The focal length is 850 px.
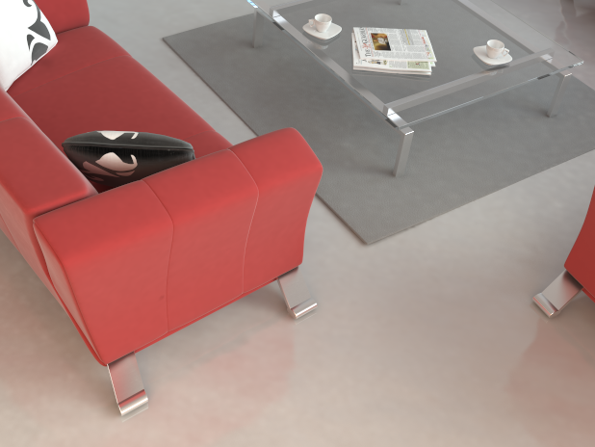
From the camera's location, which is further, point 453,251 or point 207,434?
point 453,251

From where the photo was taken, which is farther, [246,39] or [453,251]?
[246,39]

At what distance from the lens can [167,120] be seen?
3173mm

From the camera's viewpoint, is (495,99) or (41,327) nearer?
(41,327)

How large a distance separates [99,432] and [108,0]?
8.81 feet

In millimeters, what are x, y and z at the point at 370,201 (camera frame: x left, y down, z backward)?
(-299, -88, -3537)

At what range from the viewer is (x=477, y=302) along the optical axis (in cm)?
319

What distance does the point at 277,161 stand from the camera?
2.63 metres

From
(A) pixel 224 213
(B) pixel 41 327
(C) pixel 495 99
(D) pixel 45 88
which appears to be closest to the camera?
(A) pixel 224 213

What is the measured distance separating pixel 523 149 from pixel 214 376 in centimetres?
189

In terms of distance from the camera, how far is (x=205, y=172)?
2.51 metres

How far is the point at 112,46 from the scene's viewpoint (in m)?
3.51

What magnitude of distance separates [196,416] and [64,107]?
1290 millimetres

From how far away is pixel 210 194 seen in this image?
8.12ft

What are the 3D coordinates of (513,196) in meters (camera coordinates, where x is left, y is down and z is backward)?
(-0.92, -0.12, -3.67)

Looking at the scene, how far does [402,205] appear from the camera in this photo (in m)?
3.54

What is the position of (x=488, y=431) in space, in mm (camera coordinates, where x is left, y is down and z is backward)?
(-624, 677, -2769)

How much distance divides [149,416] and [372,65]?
185cm

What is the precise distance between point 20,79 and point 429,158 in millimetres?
1744

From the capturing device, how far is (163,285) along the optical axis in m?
2.60

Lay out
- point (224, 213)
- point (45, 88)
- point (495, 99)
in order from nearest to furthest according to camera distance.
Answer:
1. point (224, 213)
2. point (45, 88)
3. point (495, 99)

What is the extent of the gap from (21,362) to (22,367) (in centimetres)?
2

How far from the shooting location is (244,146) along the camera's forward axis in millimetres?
2622
